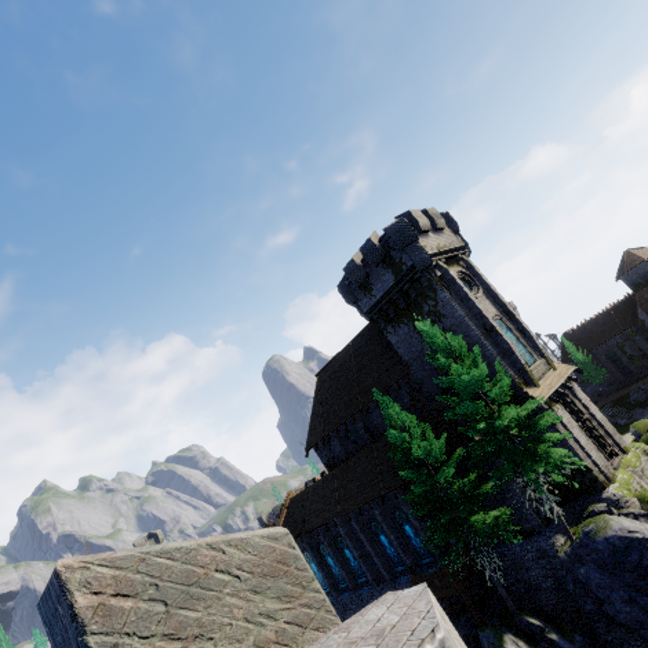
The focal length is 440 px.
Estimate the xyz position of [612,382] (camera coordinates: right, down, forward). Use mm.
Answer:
(39142, 8018, 61999)

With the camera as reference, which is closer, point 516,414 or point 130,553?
point 130,553

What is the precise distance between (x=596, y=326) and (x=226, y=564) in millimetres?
71073

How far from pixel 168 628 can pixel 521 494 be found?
2802 cm

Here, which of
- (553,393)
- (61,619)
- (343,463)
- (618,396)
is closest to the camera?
(61,619)

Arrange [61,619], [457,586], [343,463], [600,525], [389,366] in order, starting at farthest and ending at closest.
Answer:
[343,463]
[389,366]
[457,586]
[600,525]
[61,619]

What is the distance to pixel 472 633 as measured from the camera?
92.9 ft

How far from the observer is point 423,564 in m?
31.6

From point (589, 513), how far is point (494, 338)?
35.1 feet

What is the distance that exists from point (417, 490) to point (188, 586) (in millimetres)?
24111

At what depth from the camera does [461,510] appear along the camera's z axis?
23.3 meters

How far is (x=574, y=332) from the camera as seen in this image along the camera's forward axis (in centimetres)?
6513

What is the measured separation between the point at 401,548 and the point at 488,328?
56.2 ft

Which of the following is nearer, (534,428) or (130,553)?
(130,553)

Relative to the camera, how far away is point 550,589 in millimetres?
24892

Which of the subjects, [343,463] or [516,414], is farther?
[343,463]

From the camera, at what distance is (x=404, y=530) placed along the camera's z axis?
3246cm

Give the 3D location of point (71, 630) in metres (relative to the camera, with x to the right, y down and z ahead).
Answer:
(-1.27, 1.53, 2.16)

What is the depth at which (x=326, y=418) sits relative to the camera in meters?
40.2

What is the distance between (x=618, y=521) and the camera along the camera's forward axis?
20937mm

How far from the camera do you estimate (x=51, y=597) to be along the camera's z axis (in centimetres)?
237

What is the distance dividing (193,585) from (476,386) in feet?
71.9

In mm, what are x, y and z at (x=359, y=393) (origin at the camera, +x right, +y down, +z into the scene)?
(2812, 5769, 36594)
